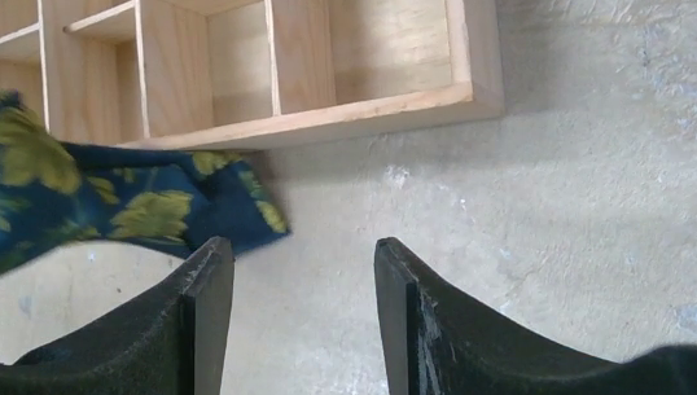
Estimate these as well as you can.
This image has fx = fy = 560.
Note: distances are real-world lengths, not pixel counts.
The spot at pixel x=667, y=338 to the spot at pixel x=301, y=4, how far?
Approximately 19.9 cm.

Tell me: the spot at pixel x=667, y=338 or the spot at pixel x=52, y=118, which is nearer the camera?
The nearer one is the spot at pixel x=667, y=338.

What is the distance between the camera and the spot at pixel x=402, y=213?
Roughly 26.2 cm from the viewpoint.

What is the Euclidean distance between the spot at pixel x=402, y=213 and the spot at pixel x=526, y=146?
Just about 6.1 cm.

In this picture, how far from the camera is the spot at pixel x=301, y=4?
It's about 24.9 cm away.

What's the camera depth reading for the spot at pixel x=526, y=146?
It's roughly 23.7 cm from the lens.

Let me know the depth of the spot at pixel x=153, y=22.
It's 26.9 cm away.

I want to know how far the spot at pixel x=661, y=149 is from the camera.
21.5 cm, roughly.

